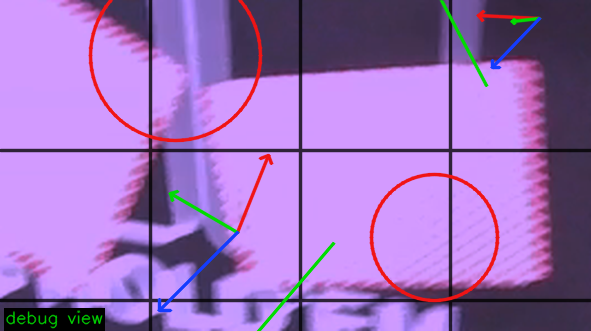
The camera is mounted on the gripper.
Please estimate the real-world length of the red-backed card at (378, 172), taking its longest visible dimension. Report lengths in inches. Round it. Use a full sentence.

Based on the photo, the length of the red-backed card at (378, 172) is estimated at 4 inches.

